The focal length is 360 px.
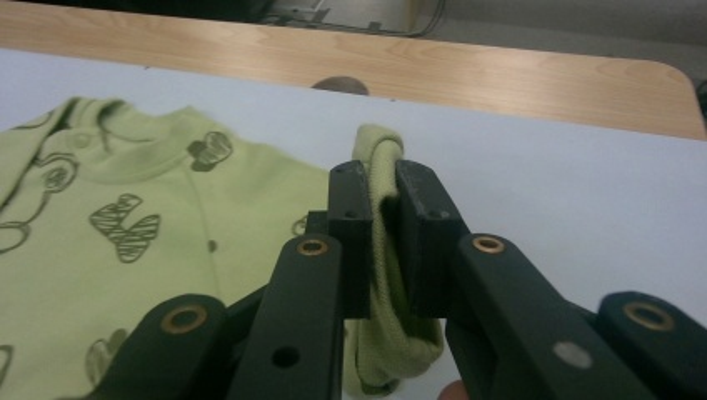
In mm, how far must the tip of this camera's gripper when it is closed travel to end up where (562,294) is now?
108

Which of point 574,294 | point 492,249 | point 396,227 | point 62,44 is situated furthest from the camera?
point 62,44

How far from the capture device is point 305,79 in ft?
0.98

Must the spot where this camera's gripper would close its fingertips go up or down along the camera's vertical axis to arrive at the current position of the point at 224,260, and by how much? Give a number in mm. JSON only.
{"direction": "down", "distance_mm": 25}

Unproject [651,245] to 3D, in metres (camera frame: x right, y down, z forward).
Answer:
(0.144, 0.022, 0.174)

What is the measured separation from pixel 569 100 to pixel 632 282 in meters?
0.15

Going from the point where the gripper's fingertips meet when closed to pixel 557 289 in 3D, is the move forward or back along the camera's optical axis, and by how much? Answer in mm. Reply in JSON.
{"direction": "forward", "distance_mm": 54}

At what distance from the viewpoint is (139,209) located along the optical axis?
204mm

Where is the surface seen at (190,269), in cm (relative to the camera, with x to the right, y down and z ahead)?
(-8.1, 3.5, 18.0)

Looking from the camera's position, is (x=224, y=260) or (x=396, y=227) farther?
(x=224, y=260)

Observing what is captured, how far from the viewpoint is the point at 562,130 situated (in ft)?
0.72

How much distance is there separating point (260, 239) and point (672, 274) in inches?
7.81

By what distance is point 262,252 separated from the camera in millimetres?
189

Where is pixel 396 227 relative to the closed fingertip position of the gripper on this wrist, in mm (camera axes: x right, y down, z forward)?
(3, 1, -14)

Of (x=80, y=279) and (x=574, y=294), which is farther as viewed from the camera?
(x=80, y=279)

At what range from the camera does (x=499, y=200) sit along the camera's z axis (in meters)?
0.20

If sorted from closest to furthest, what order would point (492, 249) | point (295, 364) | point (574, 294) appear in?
point (295, 364) < point (492, 249) < point (574, 294)

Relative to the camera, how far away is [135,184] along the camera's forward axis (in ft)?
0.71

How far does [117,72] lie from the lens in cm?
29.2

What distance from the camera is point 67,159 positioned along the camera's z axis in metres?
0.23

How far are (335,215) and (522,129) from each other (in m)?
0.18

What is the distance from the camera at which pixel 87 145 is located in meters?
0.23

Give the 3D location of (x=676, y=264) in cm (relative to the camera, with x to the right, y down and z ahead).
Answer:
(15.0, 3.0, 16.7)

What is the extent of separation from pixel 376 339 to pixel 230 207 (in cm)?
14.1

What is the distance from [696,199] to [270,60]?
306 mm

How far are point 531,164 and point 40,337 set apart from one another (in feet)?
0.88

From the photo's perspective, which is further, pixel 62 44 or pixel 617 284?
pixel 62 44
